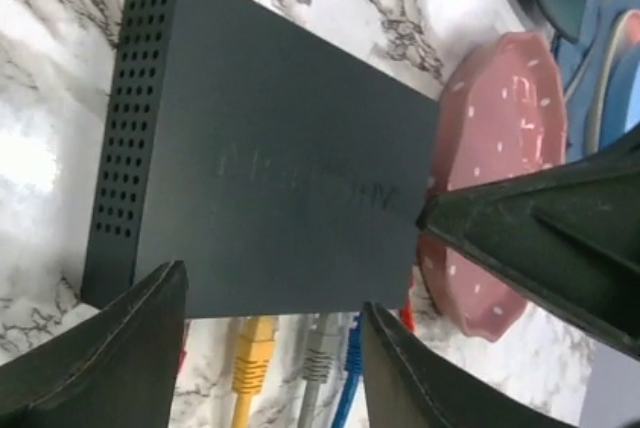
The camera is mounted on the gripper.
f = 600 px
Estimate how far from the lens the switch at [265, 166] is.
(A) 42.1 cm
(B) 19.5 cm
(B)
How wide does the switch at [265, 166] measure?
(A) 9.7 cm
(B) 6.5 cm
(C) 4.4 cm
(A)
